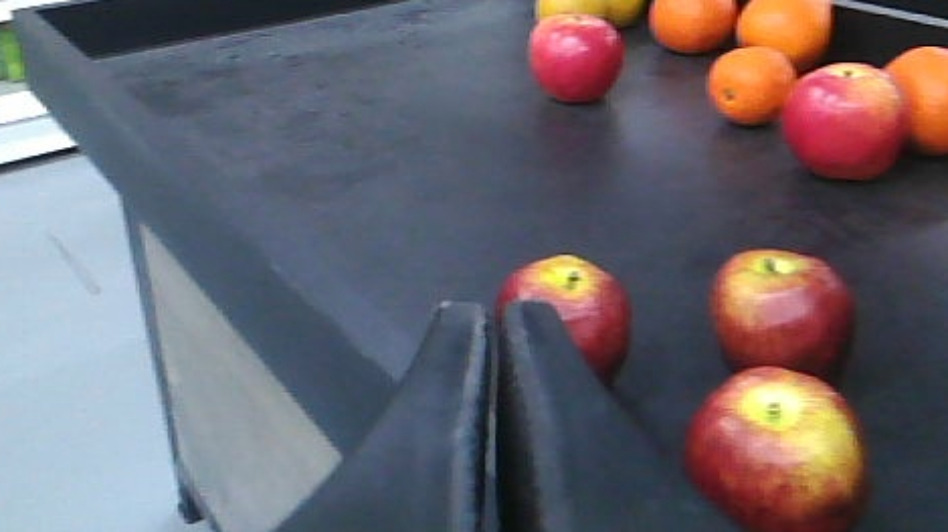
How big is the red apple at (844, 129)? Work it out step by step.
Physical size: about 9.2 cm
Edge pixels: (844, 63), (844, 179)
Apparent size = 179 - 63 = 116 px
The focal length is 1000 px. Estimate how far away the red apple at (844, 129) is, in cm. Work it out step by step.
Depth = focal length * physical size / apparent size = 1000 * 9.2 / 116 = 79.3 cm
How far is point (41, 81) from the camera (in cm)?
112.0
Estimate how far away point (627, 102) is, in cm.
101.3
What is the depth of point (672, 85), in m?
1.053
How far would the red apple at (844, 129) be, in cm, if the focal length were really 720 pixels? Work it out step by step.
Depth = focal length * physical size / apparent size = 720 * 9.2 / 116 = 57.1 cm
